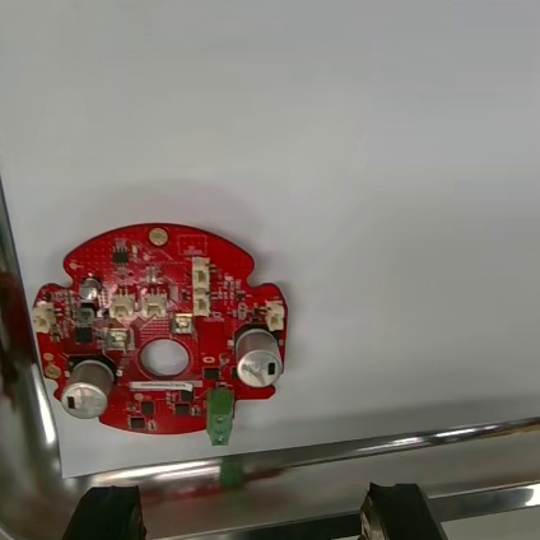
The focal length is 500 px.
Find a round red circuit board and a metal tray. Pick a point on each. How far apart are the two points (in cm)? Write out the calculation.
Round red circuit board: at (157, 329), depth ~ 18.2 cm
Metal tray: at (347, 522), depth ~ 18.8 cm
Gap in the image plane ~ 10.2 cm
Depth gap = 18.8 - 18.2 = 0.6 cm
Distance = sqrt(gap in the image plane**2 + depth gap**2) = sqrt(10.2**2 + 0.6**2) = 10.2 cm
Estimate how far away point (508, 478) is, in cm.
19.3
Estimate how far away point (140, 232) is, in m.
0.168
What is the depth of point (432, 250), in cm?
19.6
